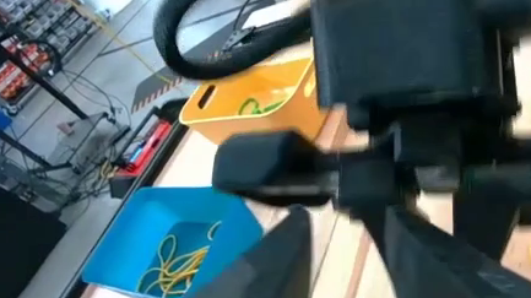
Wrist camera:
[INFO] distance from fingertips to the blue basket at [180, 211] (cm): 43.9
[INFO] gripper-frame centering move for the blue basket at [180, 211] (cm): left 18.1, down 18.7
